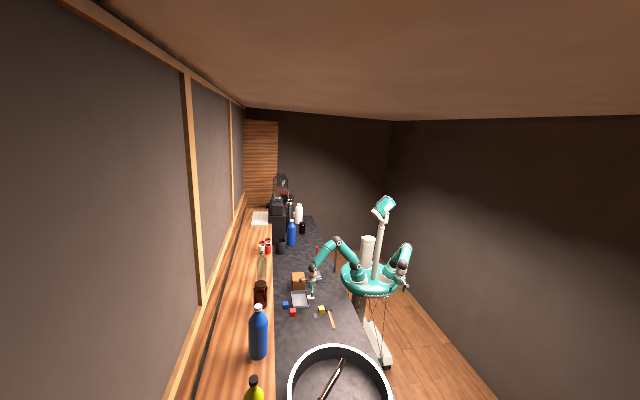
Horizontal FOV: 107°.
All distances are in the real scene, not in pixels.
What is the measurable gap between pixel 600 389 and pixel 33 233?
2785mm

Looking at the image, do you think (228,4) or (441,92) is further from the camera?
(441,92)

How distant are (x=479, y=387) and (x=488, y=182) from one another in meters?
1.976

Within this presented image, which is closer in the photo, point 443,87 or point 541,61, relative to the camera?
point 541,61

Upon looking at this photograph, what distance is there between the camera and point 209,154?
1471mm

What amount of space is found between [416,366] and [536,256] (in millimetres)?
1557

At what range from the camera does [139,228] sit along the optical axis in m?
0.681

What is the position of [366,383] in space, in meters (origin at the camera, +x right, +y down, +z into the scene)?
(0.263, 1.039, 1.352)

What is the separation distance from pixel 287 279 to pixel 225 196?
3.064 ft

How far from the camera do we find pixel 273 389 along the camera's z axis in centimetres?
101.9

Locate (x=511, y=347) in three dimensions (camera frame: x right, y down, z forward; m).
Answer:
(1.678, 1.292, 2.091)

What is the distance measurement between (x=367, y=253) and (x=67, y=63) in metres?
2.271

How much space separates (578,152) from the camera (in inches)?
65.31

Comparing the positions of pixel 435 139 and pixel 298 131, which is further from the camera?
pixel 298 131

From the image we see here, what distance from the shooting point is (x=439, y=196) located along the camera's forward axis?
118.04 inches

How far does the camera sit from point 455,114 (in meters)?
2.232

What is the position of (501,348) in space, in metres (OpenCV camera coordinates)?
(1.658, 1.356, 2.180)

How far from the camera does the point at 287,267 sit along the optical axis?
94.33 inches

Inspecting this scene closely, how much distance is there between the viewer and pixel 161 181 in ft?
2.678

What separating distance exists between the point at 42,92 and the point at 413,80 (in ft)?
3.556

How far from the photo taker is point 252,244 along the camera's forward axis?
221.8cm

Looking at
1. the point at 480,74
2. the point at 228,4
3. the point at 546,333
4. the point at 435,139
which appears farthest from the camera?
the point at 435,139

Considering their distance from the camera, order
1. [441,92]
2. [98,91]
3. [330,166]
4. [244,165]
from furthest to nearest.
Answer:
[330,166] > [244,165] > [441,92] > [98,91]
